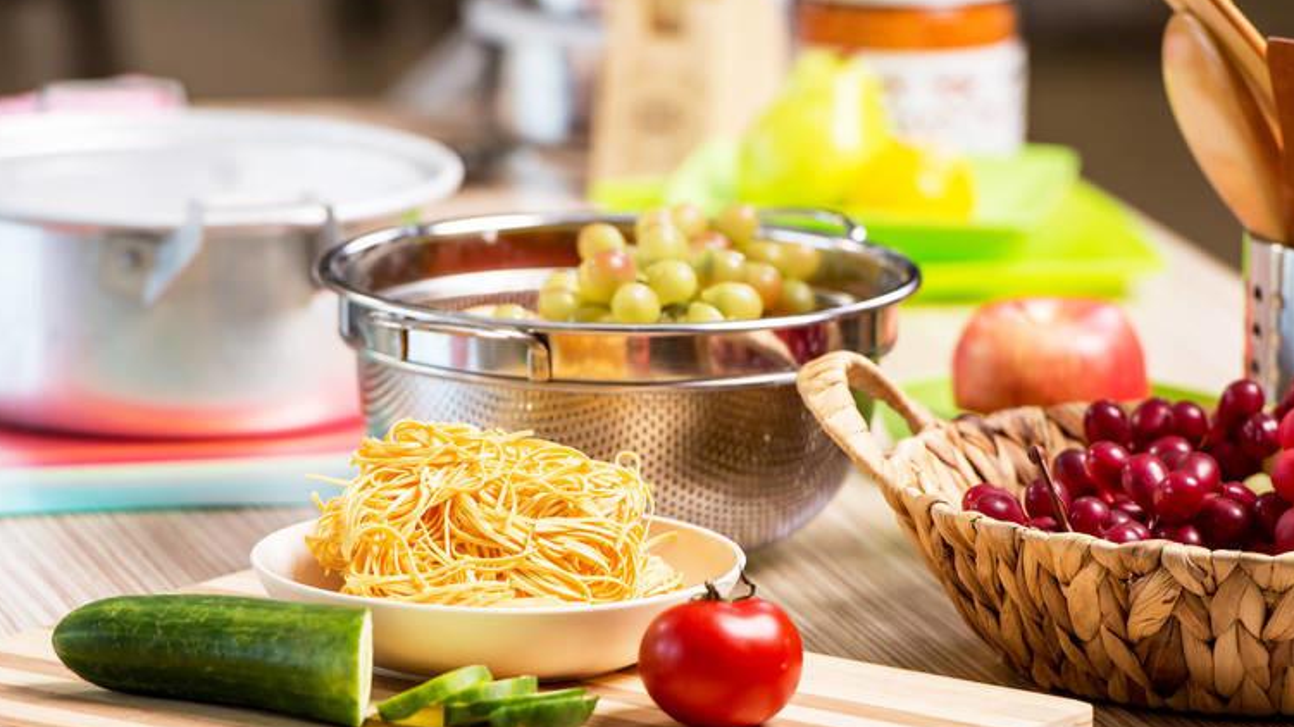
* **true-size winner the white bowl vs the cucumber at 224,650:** white bowl
